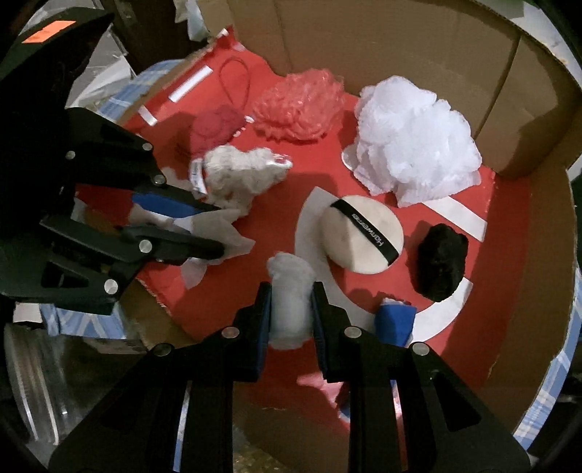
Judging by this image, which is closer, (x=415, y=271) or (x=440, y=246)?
(x=440, y=246)

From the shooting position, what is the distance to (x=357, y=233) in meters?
0.13

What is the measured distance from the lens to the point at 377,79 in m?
0.16

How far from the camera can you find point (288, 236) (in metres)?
0.15

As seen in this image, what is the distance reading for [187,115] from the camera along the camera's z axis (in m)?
0.19

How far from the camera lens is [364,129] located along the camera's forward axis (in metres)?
0.12

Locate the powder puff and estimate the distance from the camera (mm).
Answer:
[362, 238], 126 mm

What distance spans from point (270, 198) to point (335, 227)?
0.06m

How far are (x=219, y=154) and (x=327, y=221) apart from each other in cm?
8.2

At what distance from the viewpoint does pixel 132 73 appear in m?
0.58

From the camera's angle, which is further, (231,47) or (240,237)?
(231,47)

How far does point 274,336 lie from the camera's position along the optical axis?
3.82 inches

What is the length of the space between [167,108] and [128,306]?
0.643ft

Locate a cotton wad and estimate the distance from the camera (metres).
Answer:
(291, 290), 0.106 metres

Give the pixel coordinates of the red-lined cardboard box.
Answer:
[527,290]

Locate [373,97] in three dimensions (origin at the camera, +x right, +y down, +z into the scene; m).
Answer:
(0.052, -0.083, 0.113)

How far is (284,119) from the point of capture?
0.14 m

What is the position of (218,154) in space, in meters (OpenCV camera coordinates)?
(-0.047, -0.052, 0.137)

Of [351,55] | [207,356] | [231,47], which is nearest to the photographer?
[207,356]

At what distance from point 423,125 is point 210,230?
140 millimetres
